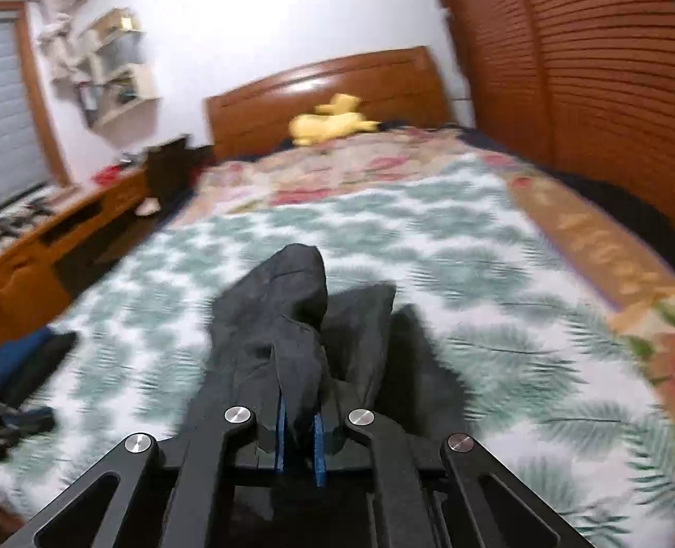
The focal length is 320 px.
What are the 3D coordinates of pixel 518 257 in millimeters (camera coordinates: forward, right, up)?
(487, 308, 25)

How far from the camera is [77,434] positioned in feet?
1.030

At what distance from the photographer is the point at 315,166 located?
57.76 inches

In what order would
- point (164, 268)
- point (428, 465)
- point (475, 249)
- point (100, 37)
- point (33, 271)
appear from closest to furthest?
point (428, 465)
point (475, 249)
point (164, 268)
point (33, 271)
point (100, 37)

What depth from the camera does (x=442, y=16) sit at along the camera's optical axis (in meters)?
1.468

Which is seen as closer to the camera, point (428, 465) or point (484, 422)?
point (428, 465)

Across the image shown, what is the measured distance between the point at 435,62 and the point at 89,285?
2.379 m

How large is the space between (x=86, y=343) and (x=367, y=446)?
2.355 ft

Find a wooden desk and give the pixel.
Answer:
(16, 266)

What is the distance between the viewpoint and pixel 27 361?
39.8 centimetres

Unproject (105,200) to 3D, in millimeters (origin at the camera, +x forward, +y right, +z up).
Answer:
(1418, -1265, 408)

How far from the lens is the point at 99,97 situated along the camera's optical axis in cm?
155.3

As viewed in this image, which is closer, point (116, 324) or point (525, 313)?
point (525, 313)

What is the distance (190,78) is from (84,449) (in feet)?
7.263

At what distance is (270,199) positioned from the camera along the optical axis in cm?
113.8

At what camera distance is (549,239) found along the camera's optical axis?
490 millimetres

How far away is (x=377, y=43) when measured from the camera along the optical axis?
160.6 cm

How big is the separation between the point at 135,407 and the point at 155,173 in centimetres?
125.0

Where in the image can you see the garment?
[294,319]
